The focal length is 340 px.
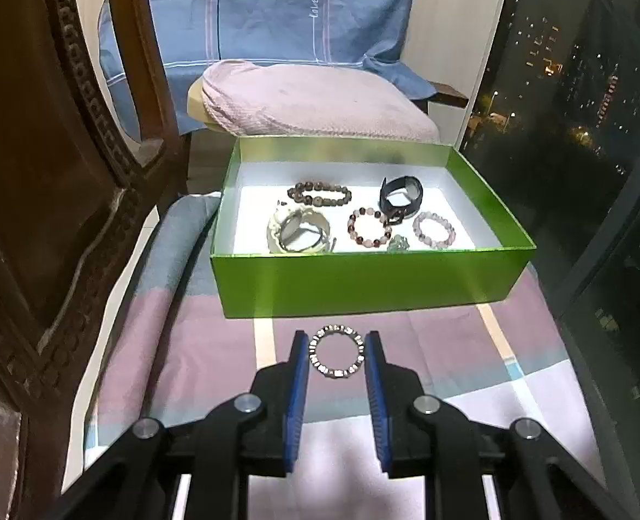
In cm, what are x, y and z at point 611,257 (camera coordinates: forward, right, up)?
(58.4, 70.3, 0.4)

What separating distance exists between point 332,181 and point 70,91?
1.052 feet

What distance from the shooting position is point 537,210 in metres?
0.874

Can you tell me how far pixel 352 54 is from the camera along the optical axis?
88.4 centimetres

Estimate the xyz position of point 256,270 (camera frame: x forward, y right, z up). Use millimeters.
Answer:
(236, -45, -8)

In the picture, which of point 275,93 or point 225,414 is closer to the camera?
point 225,414

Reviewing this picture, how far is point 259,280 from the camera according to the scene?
0.799 ft

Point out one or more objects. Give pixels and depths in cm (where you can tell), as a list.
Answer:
- green box [373,286]: 26.2 cm
- silver link bracelet [339,352]
- black band [401,198]
- pink cushion [318,100]: 45.8 cm
- cream bangle [299,234]
- dark bead bracelet [320,194]

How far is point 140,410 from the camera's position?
182mm

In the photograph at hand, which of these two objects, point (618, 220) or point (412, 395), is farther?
point (618, 220)

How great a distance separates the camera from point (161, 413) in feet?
0.665

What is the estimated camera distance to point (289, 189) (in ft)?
1.322

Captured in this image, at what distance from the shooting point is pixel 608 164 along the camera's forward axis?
0.583 metres

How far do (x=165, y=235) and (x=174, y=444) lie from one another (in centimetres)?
25.6

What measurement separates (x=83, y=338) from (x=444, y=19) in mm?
1231

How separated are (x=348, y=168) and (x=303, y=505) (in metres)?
0.363

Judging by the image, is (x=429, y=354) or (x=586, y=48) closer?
(x=429, y=354)

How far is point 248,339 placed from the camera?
0.260m
